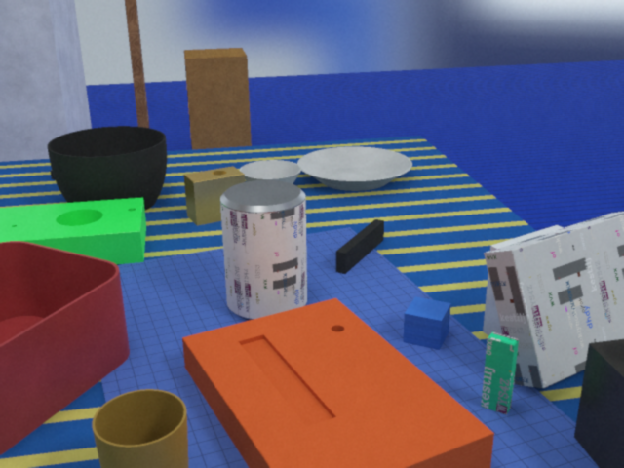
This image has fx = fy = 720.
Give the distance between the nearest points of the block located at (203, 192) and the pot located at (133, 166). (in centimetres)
4.0 centimetres
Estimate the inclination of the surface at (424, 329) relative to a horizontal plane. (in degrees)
90°
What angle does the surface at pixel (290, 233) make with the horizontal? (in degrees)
90°
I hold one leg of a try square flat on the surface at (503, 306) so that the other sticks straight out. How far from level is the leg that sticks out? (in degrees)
0°
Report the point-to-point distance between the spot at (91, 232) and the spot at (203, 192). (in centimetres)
14.8 centimetres
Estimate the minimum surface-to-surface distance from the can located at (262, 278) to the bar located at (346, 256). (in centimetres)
5.6 centimetres
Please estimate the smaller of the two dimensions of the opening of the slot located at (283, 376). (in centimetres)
2.1 centimetres
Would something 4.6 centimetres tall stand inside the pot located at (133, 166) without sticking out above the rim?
yes
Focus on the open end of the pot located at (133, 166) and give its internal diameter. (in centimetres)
13.7 centimetres
